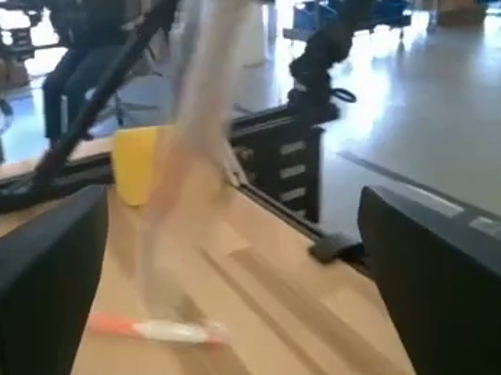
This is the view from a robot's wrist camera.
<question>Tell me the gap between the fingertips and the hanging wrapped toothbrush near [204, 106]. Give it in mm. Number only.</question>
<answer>25</answer>
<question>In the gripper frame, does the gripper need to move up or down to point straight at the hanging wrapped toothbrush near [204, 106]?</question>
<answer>up</answer>
